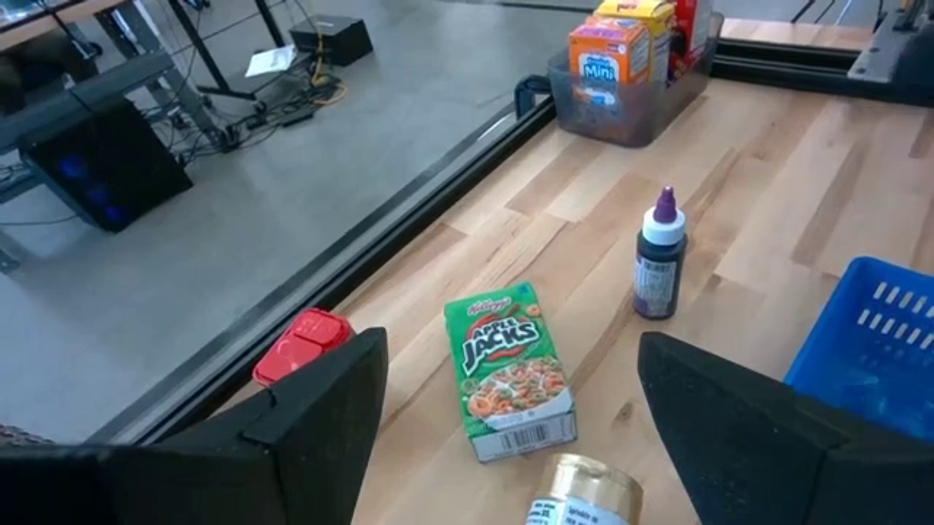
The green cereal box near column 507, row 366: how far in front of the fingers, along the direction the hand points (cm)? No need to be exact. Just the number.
19
